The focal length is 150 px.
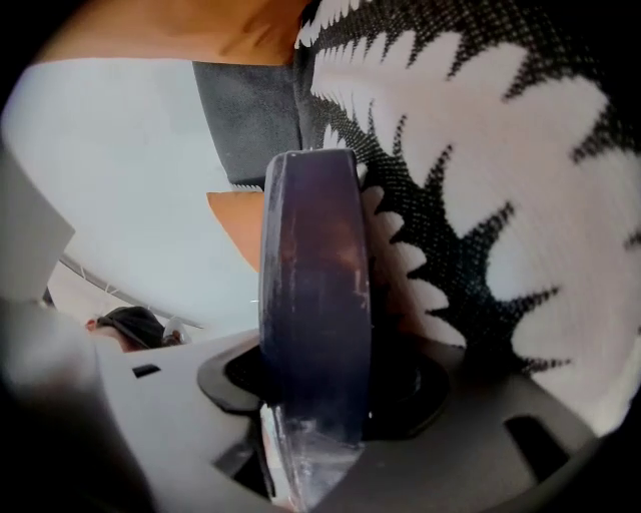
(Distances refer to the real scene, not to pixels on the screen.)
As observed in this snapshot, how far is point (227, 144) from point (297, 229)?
477 mm

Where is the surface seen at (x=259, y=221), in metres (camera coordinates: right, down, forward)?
(-0.184, -0.093, 0.432)

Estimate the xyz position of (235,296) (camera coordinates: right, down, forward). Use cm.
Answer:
(-86.3, 43.3, 138.4)

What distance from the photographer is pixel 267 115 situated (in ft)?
0.931

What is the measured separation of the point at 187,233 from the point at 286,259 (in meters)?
0.900

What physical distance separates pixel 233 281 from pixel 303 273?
4.347 feet

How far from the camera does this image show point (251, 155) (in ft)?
1.214

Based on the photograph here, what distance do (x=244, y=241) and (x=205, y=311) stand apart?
166.1 centimetres

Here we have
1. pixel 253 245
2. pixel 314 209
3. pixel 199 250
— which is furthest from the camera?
pixel 199 250

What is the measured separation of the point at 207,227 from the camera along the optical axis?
666 mm

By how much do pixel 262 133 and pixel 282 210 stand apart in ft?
1.295

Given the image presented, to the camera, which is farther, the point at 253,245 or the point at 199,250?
the point at 199,250

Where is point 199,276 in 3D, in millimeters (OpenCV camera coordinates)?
(-931, 176, 975)

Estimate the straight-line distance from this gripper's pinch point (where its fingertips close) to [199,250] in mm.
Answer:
993

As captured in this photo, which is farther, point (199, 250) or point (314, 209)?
point (199, 250)

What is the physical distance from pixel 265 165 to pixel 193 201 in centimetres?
41.2

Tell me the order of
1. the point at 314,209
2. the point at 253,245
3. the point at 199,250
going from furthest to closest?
the point at 199,250
the point at 253,245
the point at 314,209

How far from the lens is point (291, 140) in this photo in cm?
34.3

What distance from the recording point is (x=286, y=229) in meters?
0.082

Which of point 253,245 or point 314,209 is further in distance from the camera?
point 253,245

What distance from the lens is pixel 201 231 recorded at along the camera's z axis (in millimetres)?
672

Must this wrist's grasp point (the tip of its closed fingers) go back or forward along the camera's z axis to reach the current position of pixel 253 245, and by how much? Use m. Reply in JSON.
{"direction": "forward", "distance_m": 0.425}

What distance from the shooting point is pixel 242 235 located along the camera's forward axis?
0.497m

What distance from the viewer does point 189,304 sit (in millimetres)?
1296

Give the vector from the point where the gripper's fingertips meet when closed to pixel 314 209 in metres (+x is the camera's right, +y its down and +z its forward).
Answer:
(0.003, -0.077, -0.023)

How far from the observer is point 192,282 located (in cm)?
100.6
